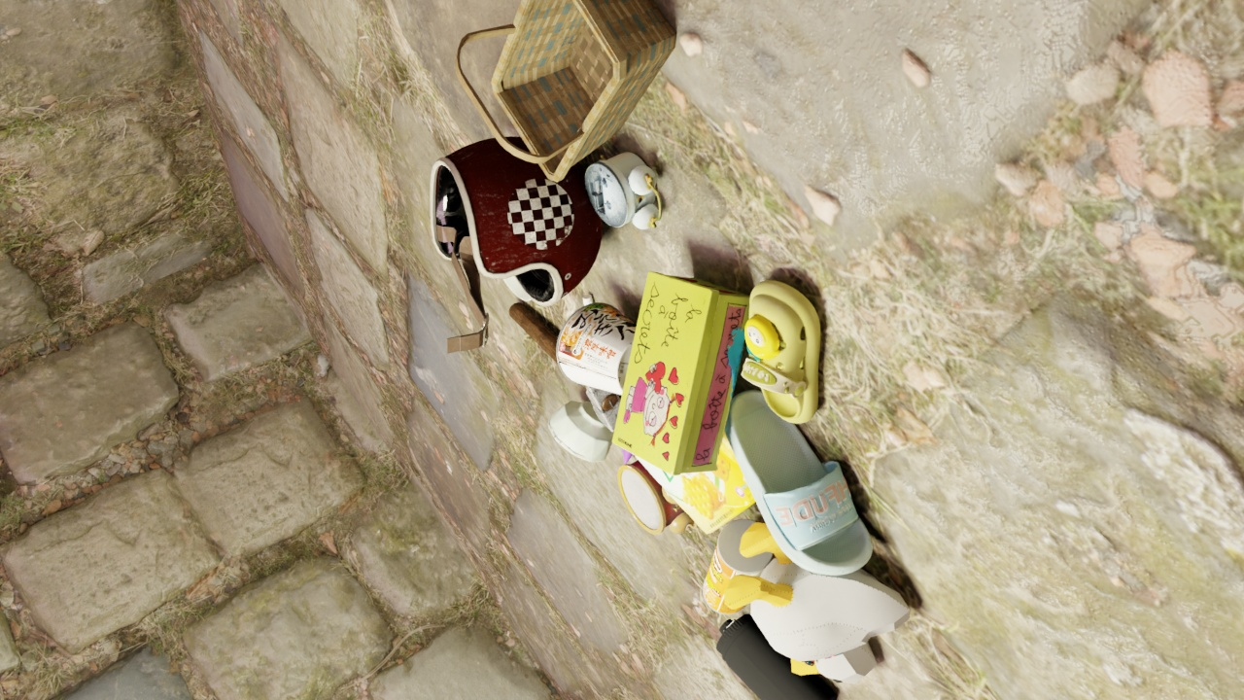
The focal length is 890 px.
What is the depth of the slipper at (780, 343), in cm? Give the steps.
Opposite edges: (783, 282), (779, 416)
Real size across the line of sight ≈ 14.9 cm
Apparent size = √((783 − 779)² + (416 − 282)²) = 134 px
Distance = focal length × real size / apparent size = 890 × 14.9 / 134 = 99.0 cm
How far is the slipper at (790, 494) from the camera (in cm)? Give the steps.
Opposite edges: (754, 389), (840, 576)
Real size across the line of sight ≈ 24.1 cm
Apparent size = √((840 − 754)² + (576 − 389)²) = 206 px
Distance = focal length × real size / apparent size = 890 × 24.1 / 206 = 104.1 cm
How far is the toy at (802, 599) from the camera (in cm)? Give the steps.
Opposite edges: (720, 530), (908, 618)
Real size across the line of sight ≈ 26.1 cm
Apparent size = √((908 − 720)² + (618 − 530)²) = 208 px
Distance = focal length × real size / apparent size = 890 × 26.1 / 208 = 111.7 cm
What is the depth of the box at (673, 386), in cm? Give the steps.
Opposite edges: (702, 282), (661, 469)
Real size across the line of sight ≈ 22.7 cm
Apparent size = √((702 − 661)² + (469 − 282)²) = 191 px
Distance = focal length × real size / apparent size = 890 × 22.7 / 191 = 105.8 cm
